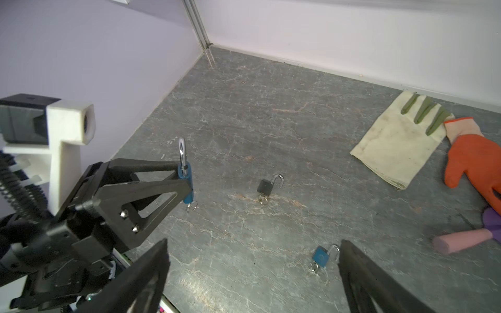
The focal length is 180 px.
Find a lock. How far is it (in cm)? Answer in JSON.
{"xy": [265, 187], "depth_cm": 42.6}
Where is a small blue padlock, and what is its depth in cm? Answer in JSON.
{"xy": [321, 257], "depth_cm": 34.7}
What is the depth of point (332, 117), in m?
0.497
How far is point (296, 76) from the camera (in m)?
0.592
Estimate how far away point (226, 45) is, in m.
0.751
